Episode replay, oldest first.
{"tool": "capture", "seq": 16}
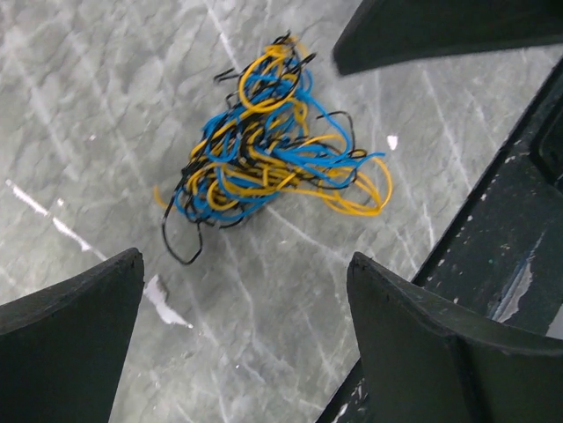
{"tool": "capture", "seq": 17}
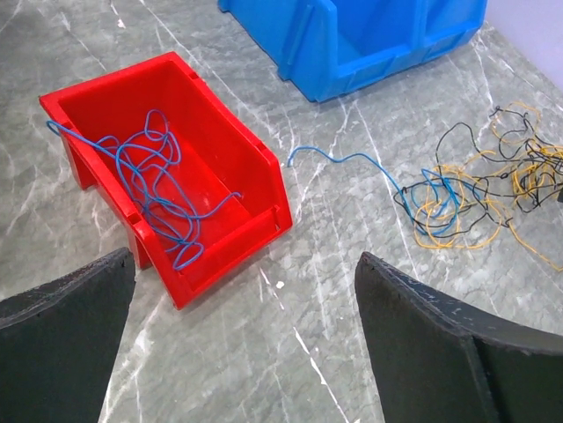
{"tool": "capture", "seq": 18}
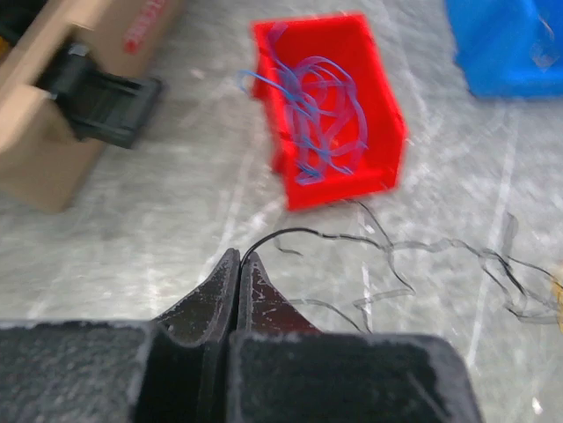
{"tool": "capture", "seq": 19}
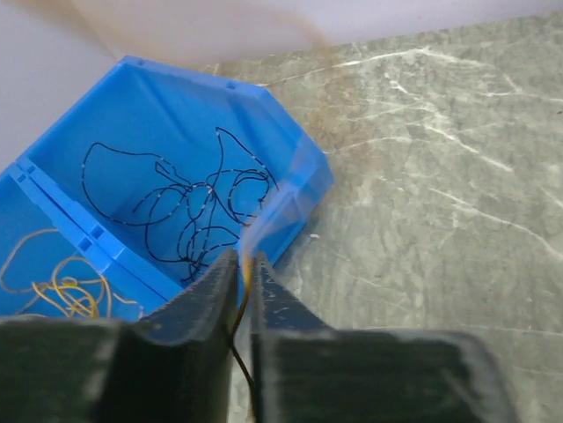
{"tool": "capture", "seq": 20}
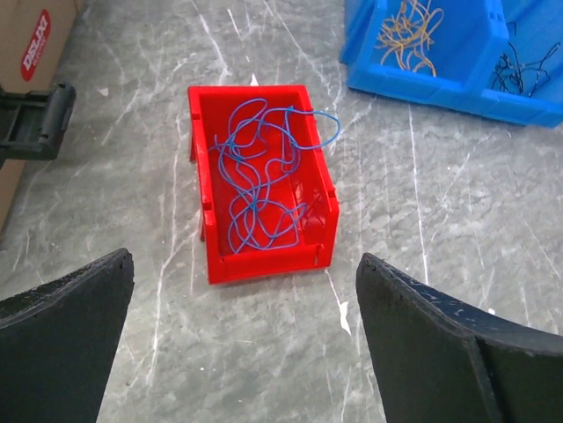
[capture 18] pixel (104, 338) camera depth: 32mm
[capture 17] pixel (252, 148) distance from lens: 301mm
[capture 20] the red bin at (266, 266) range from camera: 353mm
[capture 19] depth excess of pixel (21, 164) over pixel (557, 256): 78mm
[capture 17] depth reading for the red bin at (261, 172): 306mm
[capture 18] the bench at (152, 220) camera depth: 375mm
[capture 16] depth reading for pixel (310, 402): 231mm
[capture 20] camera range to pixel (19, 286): 326mm
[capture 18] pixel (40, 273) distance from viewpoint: 342mm
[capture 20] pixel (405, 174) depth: 480mm
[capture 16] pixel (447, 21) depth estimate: 132mm
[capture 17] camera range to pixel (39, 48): 387mm
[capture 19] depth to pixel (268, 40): 520mm
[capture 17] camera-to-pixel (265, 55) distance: 477mm
